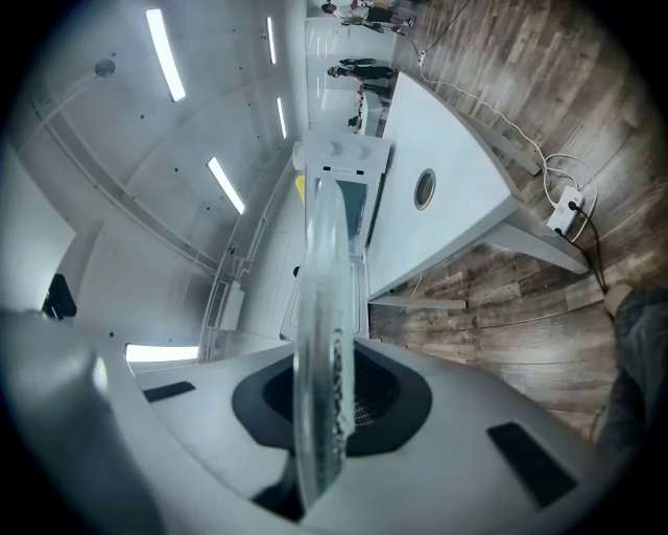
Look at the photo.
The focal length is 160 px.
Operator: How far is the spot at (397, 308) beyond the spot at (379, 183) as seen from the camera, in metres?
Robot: 1.41
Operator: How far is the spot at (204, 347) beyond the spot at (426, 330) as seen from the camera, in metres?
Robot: 1.20
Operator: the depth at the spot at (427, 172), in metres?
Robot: 0.21
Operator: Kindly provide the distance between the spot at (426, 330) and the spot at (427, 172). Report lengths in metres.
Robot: 1.35
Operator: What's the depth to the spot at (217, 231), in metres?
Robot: 2.95
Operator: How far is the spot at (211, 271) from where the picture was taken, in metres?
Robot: 2.76
